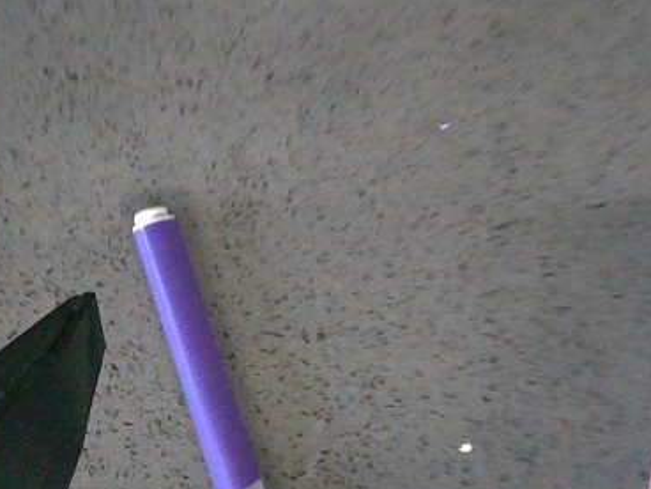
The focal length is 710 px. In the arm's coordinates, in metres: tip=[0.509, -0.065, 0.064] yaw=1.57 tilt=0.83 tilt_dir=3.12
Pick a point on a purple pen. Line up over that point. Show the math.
Purple pen: pixel (232, 465)
Going straight down, the gripper lands at: (319, 369)
Offset right in the picture ≈ -0.028 m
Offset up in the picture ≈ -0.031 m
Picture right, in the arm's axes = (cos(yaw), sin(yaw)) = (cos(1.57), sin(1.57)) = (0.001, 1.000)
Picture up, in the arm's axes = (-sin(yaw), cos(yaw)) = (-1.000, 0.001)
Move = offset right × picture right + offset up × picture up = -0.028 × (0.001, 1.000) + (-0.031) × (-1.000, 0.001) = (0.031, -0.028) m
New position = tip + move = (0.509, -0.065) + (0.031, -0.028) = (0.540, -0.093) m
Distance to move = √(0.031² + (-0.028)²) = 0.042 m
Lined up to begin with (within 0.02 m)? 0.042 ≥ 0.02, so no
